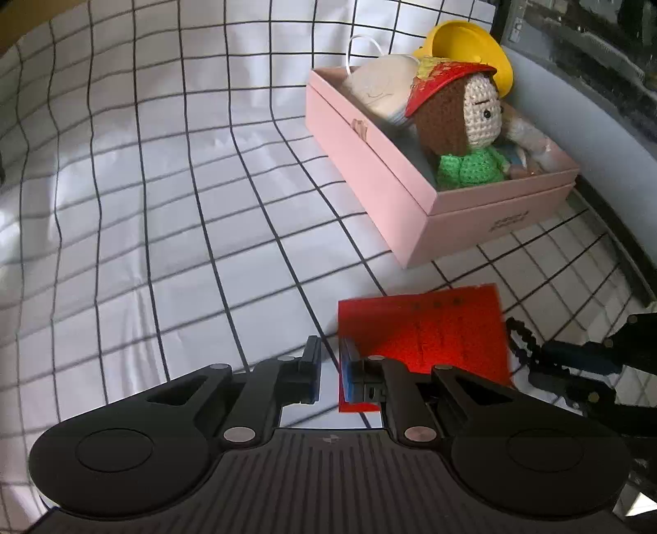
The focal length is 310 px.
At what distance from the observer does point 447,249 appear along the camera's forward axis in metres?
0.203

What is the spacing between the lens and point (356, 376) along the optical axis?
101 mm

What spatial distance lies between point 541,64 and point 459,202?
272 mm

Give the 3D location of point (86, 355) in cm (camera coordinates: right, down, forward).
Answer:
(-15.8, 5.6, 14.8)

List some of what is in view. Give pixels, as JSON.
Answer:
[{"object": "flat red fabric square", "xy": [423, 333]}]

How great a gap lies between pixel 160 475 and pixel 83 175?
0.884 feet

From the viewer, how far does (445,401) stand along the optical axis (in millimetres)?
77

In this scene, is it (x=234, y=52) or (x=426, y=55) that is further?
(x=234, y=52)

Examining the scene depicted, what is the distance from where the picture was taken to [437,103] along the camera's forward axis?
0.508 feet

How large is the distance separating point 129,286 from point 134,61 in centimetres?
20.9

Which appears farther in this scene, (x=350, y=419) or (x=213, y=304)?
(x=213, y=304)

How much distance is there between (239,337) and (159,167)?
0.596ft

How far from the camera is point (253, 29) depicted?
0.757 feet

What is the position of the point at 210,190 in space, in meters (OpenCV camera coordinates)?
(-0.098, -0.066, 0.235)

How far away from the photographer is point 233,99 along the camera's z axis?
0.260 meters

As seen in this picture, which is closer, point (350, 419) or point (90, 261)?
point (350, 419)

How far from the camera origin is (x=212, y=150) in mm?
263

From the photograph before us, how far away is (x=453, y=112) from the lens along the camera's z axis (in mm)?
155
